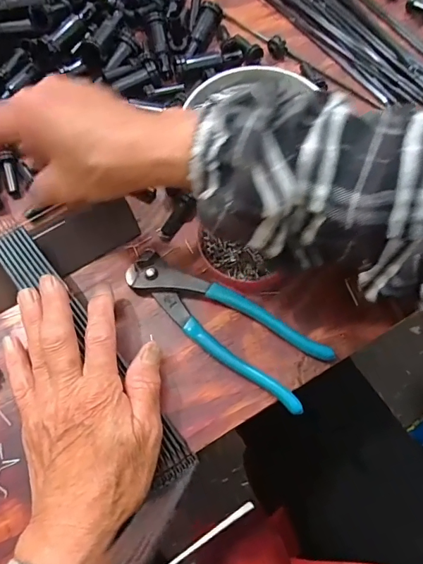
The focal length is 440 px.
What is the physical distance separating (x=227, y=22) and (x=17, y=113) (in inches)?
10.95

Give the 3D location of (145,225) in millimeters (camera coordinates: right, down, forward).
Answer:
(-55, -47, 369)

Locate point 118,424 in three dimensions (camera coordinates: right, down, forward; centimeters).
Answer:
(-5.7, 8.7, 26.9)

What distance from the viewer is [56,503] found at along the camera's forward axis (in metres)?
0.258

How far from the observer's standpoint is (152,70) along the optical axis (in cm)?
40.3

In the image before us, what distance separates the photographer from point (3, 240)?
331mm

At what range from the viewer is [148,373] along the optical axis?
0.973 feet

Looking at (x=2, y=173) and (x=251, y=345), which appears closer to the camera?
(x=251, y=345)

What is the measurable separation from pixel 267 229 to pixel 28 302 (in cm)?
17.9

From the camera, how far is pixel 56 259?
373 millimetres

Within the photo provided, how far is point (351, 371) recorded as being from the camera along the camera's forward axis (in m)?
0.490

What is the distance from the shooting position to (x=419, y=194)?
0.220 metres

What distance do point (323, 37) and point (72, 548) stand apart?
1.559ft

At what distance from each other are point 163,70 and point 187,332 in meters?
0.259

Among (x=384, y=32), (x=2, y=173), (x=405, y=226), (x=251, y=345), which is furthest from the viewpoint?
(x=384, y=32)

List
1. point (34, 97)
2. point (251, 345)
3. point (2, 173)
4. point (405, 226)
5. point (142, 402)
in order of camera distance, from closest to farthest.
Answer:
point (405, 226) < point (34, 97) < point (142, 402) < point (251, 345) < point (2, 173)

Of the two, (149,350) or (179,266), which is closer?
(149,350)

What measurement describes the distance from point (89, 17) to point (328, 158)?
314mm

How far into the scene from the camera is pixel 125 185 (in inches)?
10.47

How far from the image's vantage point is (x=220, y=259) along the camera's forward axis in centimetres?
34.8

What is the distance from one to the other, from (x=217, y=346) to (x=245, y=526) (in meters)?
0.388

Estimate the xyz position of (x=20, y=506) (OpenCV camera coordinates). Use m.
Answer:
(-0.130, 0.152, 0.298)
